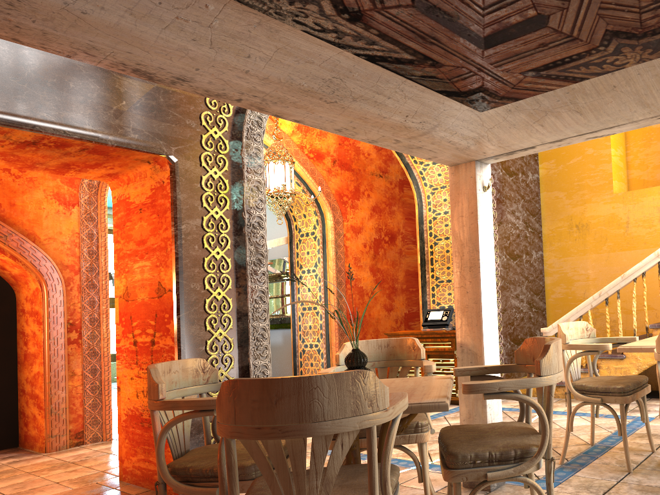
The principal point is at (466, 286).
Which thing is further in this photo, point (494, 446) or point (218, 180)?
point (218, 180)

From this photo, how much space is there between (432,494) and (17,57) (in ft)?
13.5

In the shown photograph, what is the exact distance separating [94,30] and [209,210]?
2760 millimetres

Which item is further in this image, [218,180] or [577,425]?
[577,425]

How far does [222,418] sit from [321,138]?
27.9 ft

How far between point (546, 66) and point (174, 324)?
3.46 m

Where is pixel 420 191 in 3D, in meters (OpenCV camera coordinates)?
(-0.68, -1.48, 8.53)

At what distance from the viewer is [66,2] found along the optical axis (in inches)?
71.9

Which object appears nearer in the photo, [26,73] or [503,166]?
[26,73]

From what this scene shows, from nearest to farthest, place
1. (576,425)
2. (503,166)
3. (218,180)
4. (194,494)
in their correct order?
(194,494) → (218,180) → (576,425) → (503,166)

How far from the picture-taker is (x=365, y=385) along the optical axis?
202cm

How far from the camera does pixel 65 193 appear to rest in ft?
21.5

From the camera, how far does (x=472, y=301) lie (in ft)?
13.6

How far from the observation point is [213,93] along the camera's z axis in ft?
8.57

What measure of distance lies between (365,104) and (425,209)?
5.60 metres

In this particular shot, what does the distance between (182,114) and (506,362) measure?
220 inches

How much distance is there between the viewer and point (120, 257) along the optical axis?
4.95 metres

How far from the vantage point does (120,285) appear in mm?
4938

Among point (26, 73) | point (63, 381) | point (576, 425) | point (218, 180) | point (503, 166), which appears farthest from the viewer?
point (503, 166)

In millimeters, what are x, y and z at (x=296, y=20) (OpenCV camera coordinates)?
(-683, -1063, 2195)

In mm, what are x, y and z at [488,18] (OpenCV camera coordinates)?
(88, -1109, 2267)

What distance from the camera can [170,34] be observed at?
6.84 feet

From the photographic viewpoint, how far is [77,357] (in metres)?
6.55
